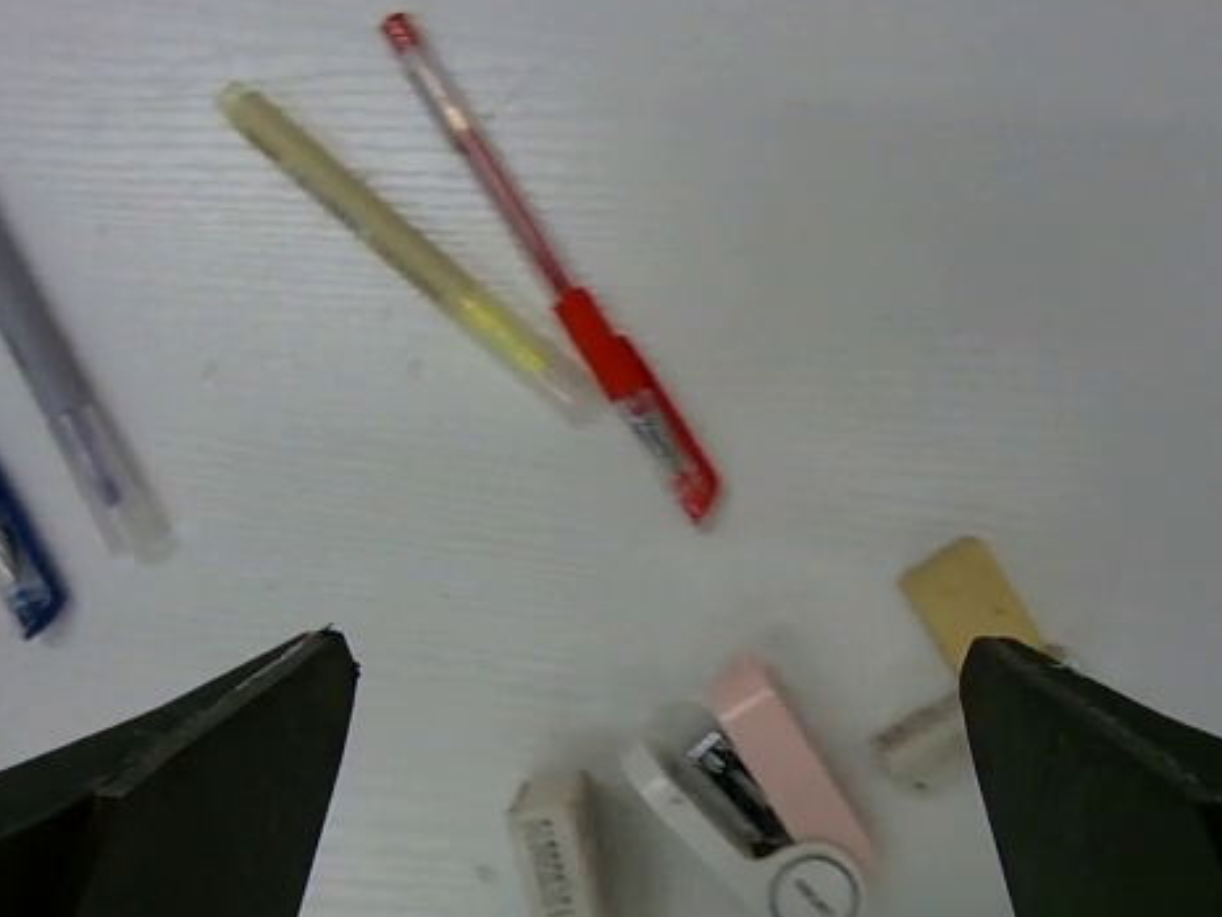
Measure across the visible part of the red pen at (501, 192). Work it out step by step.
Physical span ≈ 14.6 cm
Opposite edges: (386, 18), (711, 506)
Span in the image = √((711 - 386)² + (506 - 18)²) = 586 px
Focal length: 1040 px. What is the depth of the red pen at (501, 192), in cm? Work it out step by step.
Distance from the camera = focal length × physical span / span in the image = 1040 × 14.6 / 586 = 25.9 cm
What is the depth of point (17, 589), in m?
0.262
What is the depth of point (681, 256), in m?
0.261
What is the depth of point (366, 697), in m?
0.266
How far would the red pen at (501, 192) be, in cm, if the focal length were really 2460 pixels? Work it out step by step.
Distance from the camera = focal length × physical span / span in the image = 2460 × 14.6 / 586 = 61.3 cm
